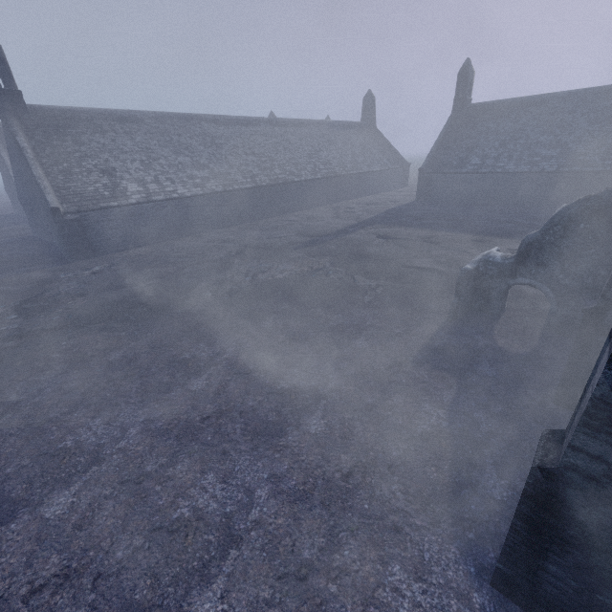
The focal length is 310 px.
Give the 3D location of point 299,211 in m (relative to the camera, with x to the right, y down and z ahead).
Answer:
(-0.63, -9.62, 31.25)

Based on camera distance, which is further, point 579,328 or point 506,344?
point 506,344

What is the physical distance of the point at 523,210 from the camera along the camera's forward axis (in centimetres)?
2445

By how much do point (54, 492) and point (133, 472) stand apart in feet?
4.29

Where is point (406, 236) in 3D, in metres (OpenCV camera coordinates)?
(6.64, -4.56, 20.14)

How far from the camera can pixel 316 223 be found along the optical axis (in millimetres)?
25609

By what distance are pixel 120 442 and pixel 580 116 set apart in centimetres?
3882

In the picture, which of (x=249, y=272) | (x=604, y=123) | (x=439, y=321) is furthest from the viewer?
(x=604, y=123)

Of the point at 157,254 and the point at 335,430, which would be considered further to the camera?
the point at 157,254

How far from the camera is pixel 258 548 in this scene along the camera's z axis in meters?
4.52

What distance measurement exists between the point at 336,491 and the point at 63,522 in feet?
14.7

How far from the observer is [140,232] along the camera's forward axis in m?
21.6

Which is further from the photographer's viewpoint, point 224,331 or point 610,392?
point 224,331

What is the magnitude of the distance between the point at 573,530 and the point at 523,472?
275 centimetres

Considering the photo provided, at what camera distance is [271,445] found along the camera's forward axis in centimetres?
613

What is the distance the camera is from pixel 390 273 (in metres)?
14.2

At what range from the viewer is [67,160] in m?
19.9

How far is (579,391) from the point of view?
20.6 feet

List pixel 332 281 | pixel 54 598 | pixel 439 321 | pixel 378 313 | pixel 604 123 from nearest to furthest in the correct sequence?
pixel 54 598 → pixel 439 321 → pixel 378 313 → pixel 332 281 → pixel 604 123

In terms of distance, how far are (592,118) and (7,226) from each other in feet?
187

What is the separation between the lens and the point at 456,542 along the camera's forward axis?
4453mm

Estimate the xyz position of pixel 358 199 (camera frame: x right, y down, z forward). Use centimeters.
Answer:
(633, -1295, 3716)

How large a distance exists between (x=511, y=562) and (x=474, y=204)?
32.4 metres
